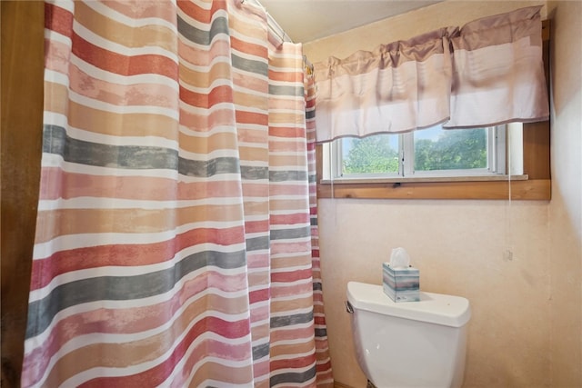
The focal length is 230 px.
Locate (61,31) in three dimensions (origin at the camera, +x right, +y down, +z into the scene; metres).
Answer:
(-0.39, -0.28, 0.39)

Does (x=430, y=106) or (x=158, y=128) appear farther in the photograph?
(x=430, y=106)

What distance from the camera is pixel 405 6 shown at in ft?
3.63

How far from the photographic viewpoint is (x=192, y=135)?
66 cm

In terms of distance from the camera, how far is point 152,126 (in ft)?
1.60

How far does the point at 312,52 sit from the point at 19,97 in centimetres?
135

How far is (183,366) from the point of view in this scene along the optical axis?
23.0 inches

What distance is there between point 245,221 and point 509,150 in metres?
1.16

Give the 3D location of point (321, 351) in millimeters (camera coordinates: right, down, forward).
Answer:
(157, 813, 1202)

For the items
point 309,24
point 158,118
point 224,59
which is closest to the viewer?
point 158,118

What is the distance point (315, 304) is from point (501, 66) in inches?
52.0

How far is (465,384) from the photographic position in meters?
1.02

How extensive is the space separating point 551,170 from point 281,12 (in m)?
1.34

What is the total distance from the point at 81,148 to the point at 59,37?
0.18 meters

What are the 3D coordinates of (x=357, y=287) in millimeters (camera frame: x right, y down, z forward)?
(303, 425, 1056)

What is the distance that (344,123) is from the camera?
117 cm

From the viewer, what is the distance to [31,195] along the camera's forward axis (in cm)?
39

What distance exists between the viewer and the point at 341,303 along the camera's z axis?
1262 mm

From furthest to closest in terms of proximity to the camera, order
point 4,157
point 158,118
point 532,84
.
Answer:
point 532,84, point 158,118, point 4,157

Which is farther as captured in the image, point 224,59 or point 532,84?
point 532,84

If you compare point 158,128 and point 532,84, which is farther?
point 532,84

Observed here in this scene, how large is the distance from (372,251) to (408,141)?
1.97ft

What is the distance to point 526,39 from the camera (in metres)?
0.86
